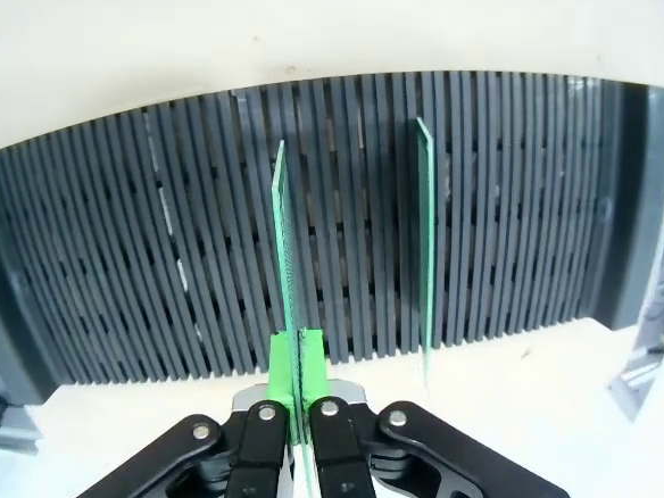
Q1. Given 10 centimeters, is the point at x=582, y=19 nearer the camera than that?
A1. no

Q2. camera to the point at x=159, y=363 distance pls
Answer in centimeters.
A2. 25.5 centimeters

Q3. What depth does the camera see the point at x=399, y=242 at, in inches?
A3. 9.3 inches

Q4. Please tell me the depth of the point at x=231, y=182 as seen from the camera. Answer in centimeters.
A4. 21.5 centimeters

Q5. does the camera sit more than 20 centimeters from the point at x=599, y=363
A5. yes

